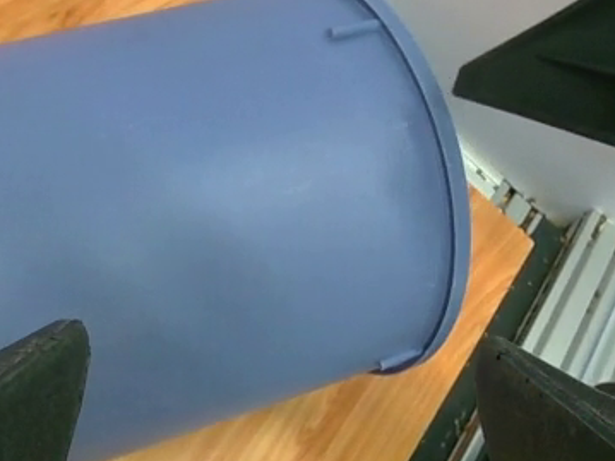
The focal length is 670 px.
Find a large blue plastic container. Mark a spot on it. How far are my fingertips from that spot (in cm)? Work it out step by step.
Where the fingertips would meet: pixel (277, 346), depth ≈ 14.9 cm
Large blue plastic container: pixel (223, 180), depth ≈ 26.9 cm
Forward = object depth - fingertip depth = 26.9 - 14.9 = 12.0 cm
Right of the fingertips ≈ -2.2 cm
Down from the fingertips ≈ -5.1 cm
Total distance = √(forward² + right² + down²) = √(12.0² + (-2.2)² + (-5.1)²) = 13.2 cm
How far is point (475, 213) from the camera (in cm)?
62.0
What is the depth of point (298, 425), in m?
0.478
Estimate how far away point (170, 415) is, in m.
0.293
